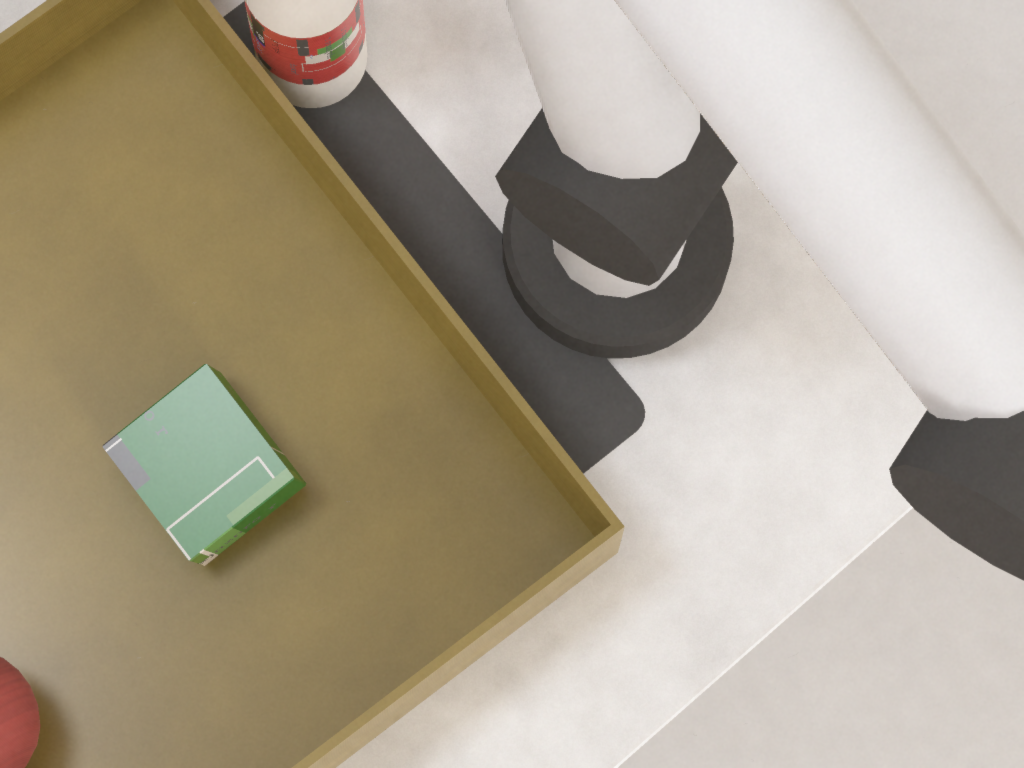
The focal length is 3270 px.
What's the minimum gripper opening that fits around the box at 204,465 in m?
Something like 0.07 m.

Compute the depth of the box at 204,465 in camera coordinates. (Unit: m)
Close to 1.67 m.

